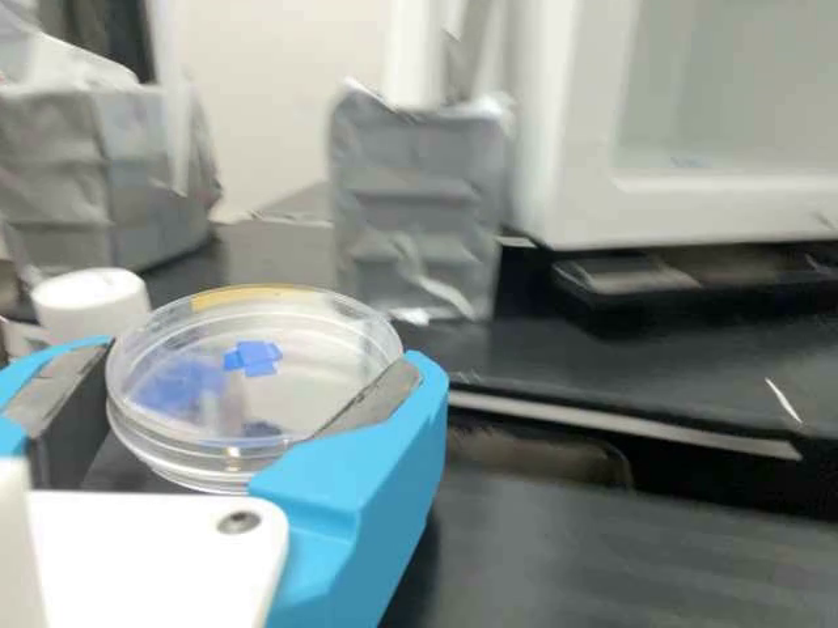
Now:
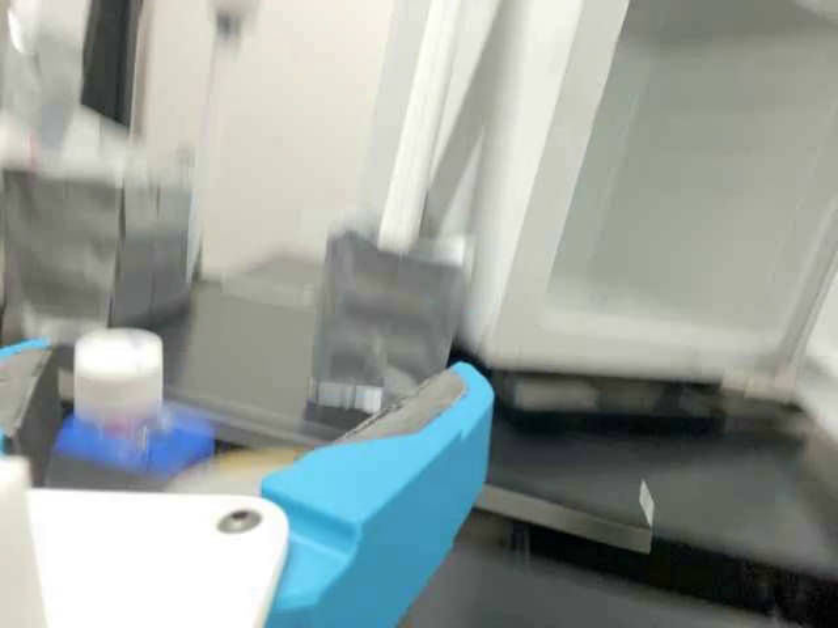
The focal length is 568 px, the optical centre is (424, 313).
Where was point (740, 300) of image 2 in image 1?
out of view
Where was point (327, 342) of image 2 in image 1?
[349, 248]
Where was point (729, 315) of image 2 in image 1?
out of view
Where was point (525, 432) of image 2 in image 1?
[608, 325]
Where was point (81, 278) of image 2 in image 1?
[72, 218]
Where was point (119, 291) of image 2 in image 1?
[118, 228]
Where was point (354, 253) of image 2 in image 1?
[361, 124]
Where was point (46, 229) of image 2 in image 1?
[23, 168]
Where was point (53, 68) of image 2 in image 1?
out of view
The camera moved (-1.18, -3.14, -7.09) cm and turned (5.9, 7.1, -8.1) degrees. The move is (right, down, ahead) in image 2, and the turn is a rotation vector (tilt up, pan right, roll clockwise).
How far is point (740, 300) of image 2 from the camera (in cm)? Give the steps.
In image 1: out of view, so can't triangulate
Estimated depth ≈ 53.2 cm
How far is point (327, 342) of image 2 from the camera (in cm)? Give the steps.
In image 1: (349, 248)
Lens distortion: small
With the camera's turn undone = (349, 248) rotated by (-5.9, -7.1, 8.1) degrees = (283, 291)
Parallax in y = 291 - 342 = -51 px
Pixels from centre = 291 - 313 = -22 px
Depth = (focal length × move down - pixels from centre × move ahead) / parallax = (568 × (-3.14) - (-22) × (-7.09)) / (-51) = (-1783.52 - 155.98) / (-51) = -1939.5 / (-51) = 38.0 cm
